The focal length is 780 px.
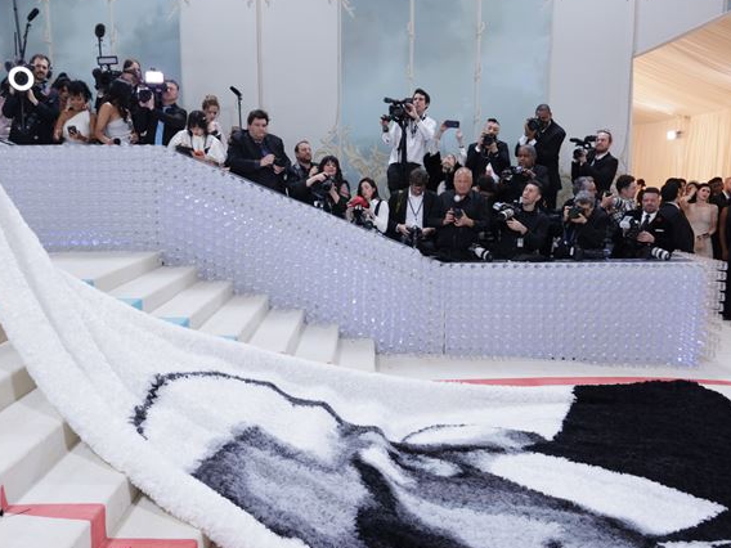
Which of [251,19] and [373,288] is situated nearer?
[373,288]

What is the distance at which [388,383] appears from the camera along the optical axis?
12.2 ft

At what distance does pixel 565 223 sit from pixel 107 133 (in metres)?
3.59

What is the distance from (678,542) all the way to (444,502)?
74 centimetres

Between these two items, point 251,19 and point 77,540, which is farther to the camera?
point 251,19

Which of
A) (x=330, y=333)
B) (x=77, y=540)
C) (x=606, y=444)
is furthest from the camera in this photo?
(x=330, y=333)

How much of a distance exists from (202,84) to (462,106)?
121 inches

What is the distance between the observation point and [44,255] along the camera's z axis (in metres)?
2.90

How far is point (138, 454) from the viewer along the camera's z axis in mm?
2283

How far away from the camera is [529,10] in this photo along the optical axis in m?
9.14

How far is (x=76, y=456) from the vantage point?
2418 mm

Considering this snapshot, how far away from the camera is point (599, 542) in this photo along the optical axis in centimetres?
245

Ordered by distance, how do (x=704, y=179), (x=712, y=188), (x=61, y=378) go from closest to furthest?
(x=61, y=378)
(x=712, y=188)
(x=704, y=179)

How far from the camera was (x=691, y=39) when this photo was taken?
337 inches

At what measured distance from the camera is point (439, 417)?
3640 millimetres

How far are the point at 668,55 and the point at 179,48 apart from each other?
583cm

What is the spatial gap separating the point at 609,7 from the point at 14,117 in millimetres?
6587

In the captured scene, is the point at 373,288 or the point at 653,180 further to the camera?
the point at 653,180

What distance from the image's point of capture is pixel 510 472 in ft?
9.81

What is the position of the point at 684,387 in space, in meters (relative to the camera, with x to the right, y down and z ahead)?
(1.69, 0.61, 4.23)

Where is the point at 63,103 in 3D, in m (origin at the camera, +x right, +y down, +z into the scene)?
(-2.43, -1.37, 6.16)

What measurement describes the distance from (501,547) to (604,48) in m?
7.97

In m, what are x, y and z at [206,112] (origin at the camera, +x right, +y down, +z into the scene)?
(-1.33, -1.35, 6.48)
